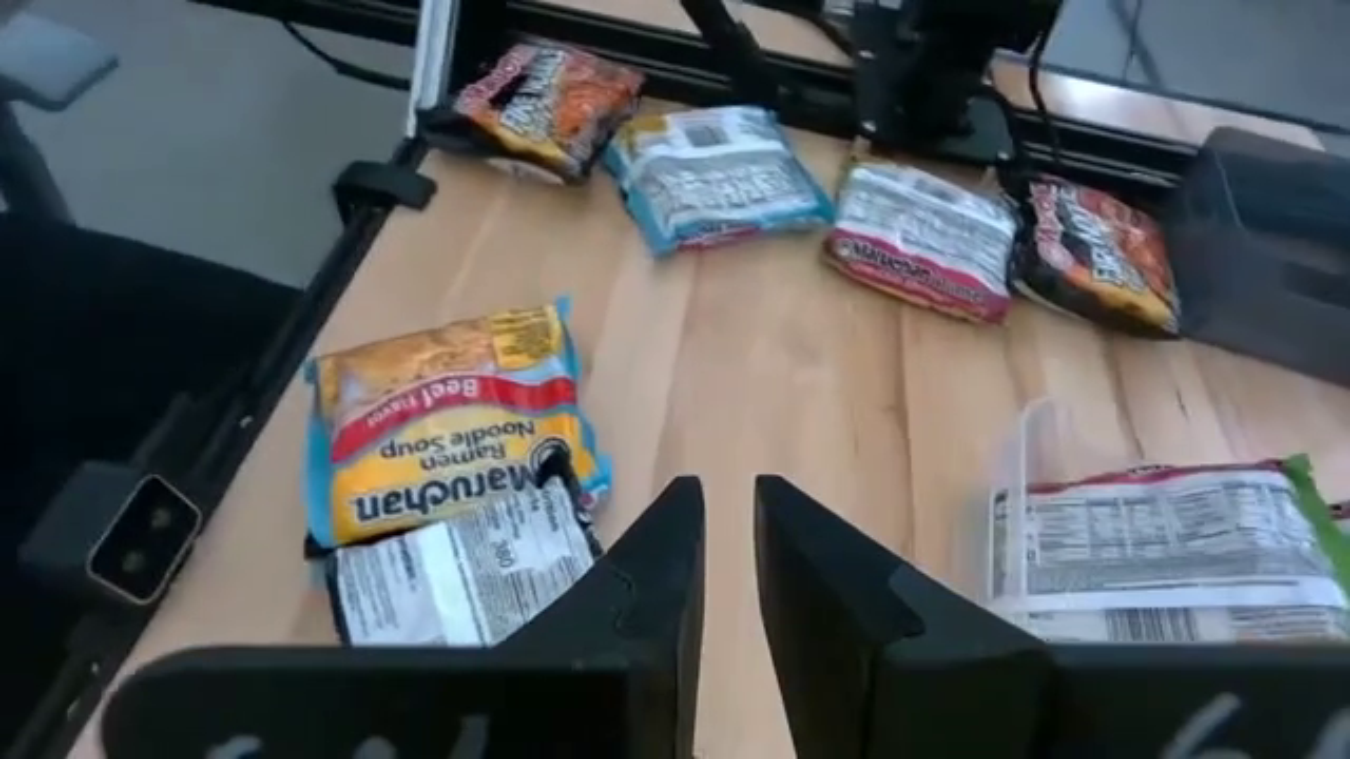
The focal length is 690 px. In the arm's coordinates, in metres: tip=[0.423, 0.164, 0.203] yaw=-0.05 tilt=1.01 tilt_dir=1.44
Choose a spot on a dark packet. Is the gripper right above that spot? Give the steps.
Dark packet: at (454, 574)
Where the gripper would land: (631, 746)
Error right in the picture: about -0.074 m
Error up in the picture: about 0.049 m
Picture right, in the arm's axes = (cos(yaw), sin(yaw)) = (cos(-0.05), sin(-0.05)) = (0.999, -0.050)
Picture up, in the arm's axes = (-sin(yaw), cos(yaw)) = (0.050, 0.999)
Move = error right * picture right + error up * picture up = -0.074 * (0.999, -0.050) + 0.049 * (0.050, 0.999) = (-0.071, 0.053) m
Goal = tip + move = (0.423, 0.164) + (-0.071, 0.053) = (0.352, 0.217) m
Distance to move = sqrt((-0.071)^2 + 0.053^2) = 0.089 m
Lined up (within 0.02 m)? 0.089 >= 0.02, so no
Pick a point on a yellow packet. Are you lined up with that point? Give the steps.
Yellow packet: at (448, 422)
Where the gripper would land: (631, 746)
Error right in the picture: about -0.092 m
Error up in the picture: about 0.125 m
Picture right, in the arm's axes = (cos(yaw), sin(yaw)) = (cos(-0.05), sin(-0.05)) = (0.999, -0.050)
Picture up, in the arm's axes = (-sin(yaw), cos(yaw)) = (0.050, 0.999)
Move = error right * picture right + error up * picture up = -0.092 * (0.999, -0.050) + 0.125 * (0.050, 0.999) = (-0.086, 0.129) m
Goal = tip + move = (0.423, 0.164) + (-0.086, 0.129) = (0.337, 0.293) m
Distance to move = sqrt((-0.086)^2 + 0.129^2) = 0.155 m
Lined up (within 0.02 m)? 0.155 >= 0.02, so no
